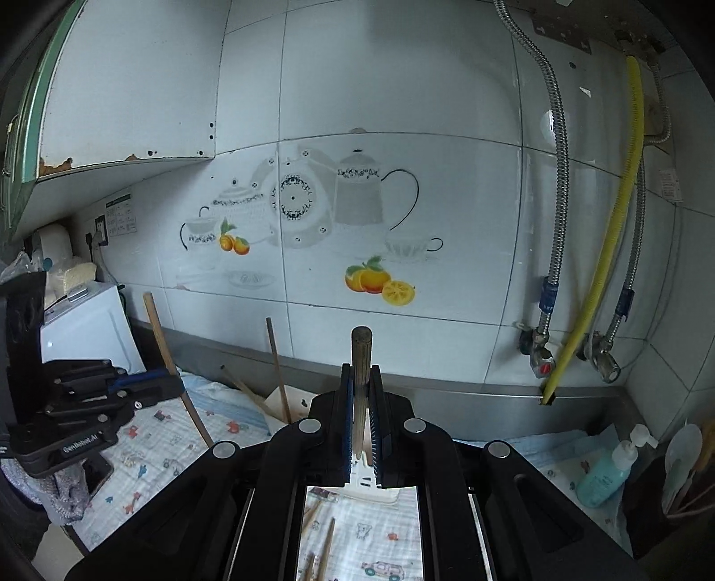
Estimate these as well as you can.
Prompt: How far does the holder at (299, 402) lie from the point of view of this shot, in mm?
Response: roughly 363 mm

Prompt: How far off is the spot at (282, 249) from whoever took this picture, in mm?
Response: roughly 397 mm

Prompt: How far is the spot at (444, 385) from where the picture was taken, in mm?
Response: roughly 407 mm

